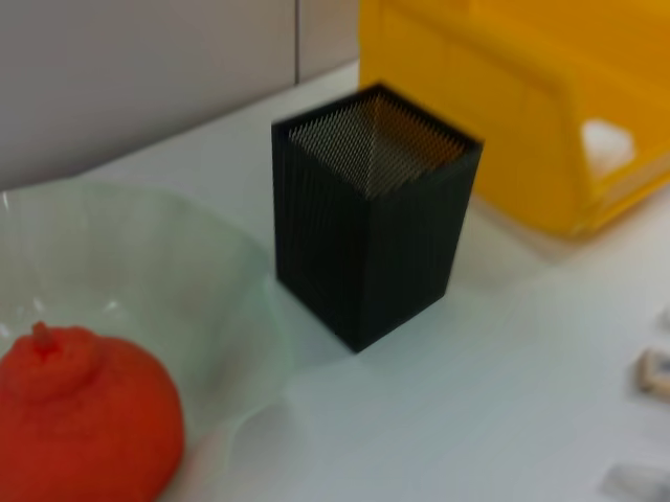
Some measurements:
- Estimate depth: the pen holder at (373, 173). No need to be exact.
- 36 centimetres
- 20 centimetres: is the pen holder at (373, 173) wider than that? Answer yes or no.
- No
